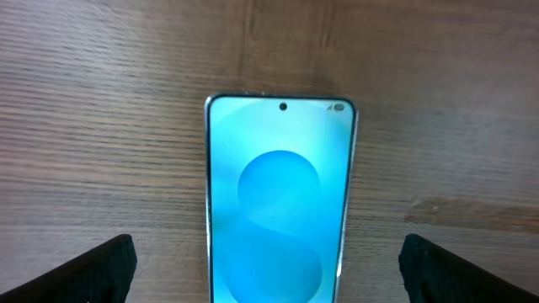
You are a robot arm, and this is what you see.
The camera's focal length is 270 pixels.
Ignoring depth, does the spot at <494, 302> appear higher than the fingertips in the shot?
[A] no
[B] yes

[A]

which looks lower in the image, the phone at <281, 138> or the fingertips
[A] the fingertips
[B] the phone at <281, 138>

[A]

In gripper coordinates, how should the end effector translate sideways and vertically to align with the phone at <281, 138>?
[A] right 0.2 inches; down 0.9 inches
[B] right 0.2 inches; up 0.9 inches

[B]

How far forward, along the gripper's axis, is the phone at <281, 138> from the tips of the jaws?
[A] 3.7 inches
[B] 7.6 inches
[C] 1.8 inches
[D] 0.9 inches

[C]

